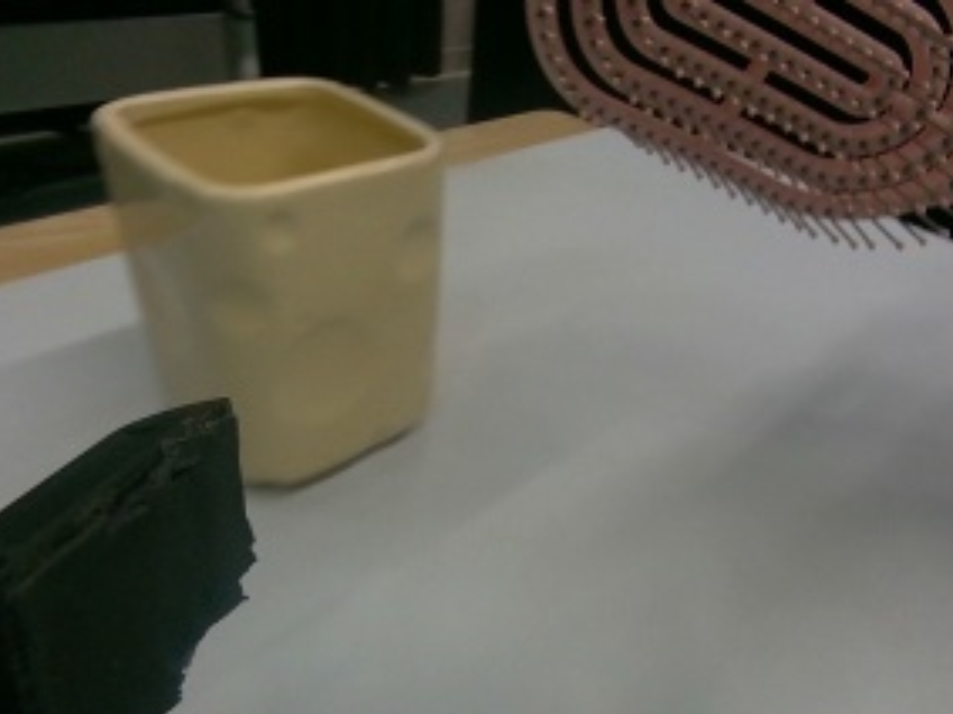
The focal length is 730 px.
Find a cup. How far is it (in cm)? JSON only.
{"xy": [304, 298], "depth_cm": 20.7}
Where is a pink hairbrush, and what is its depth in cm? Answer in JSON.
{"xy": [850, 109], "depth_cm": 16.8}
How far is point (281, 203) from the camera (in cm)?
18.8
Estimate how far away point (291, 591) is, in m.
0.224
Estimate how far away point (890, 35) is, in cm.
16.6
